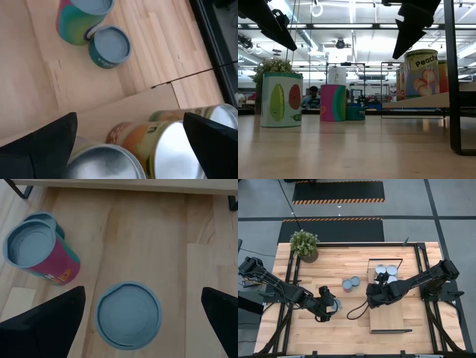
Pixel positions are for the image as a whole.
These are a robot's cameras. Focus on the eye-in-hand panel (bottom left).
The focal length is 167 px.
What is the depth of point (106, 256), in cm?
27.3
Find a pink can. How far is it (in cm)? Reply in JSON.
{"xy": [44, 250], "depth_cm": 19.6}
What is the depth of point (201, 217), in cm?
28.9
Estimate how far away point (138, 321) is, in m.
0.162
